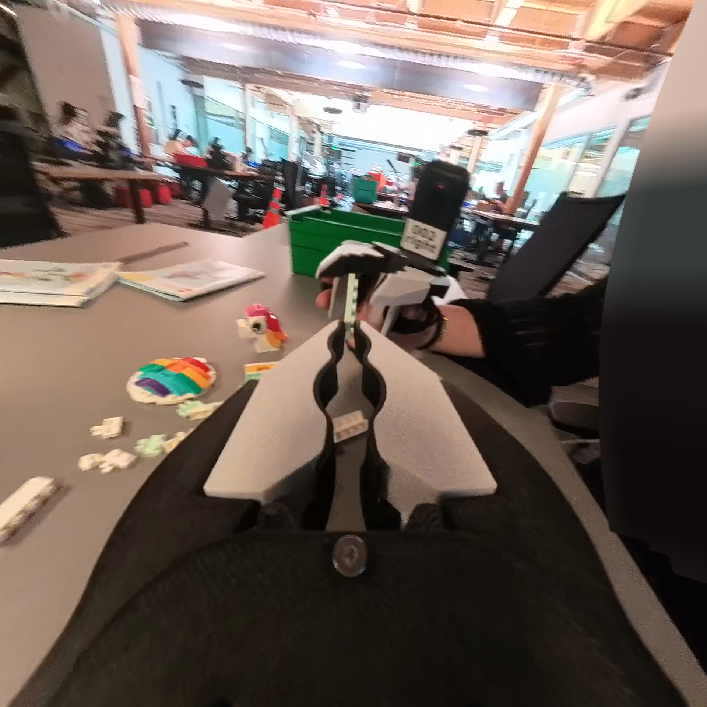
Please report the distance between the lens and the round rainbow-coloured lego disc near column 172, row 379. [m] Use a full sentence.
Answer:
Measured from the camera, the round rainbow-coloured lego disc near column 172, row 379 is 0.242 metres away.
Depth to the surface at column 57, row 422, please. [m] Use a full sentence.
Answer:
The estimated depth of the surface at column 57, row 422 from the camera is 0.205 metres.
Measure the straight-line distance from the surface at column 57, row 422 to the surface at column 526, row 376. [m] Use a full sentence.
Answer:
Between the surface at column 57, row 422 and the surface at column 526, row 376, the distance is 0.420 metres.
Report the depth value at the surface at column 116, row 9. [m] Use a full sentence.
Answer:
The camera sees the surface at column 116, row 9 at a depth of 4.517 metres.
